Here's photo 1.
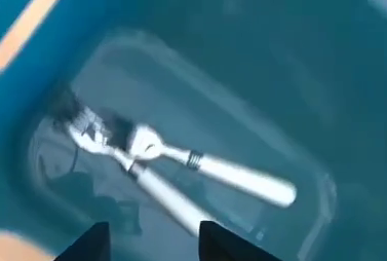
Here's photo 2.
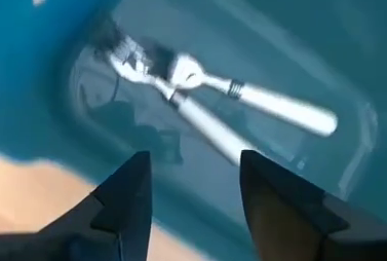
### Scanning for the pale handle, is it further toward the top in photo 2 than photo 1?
yes

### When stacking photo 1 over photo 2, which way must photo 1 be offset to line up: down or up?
up

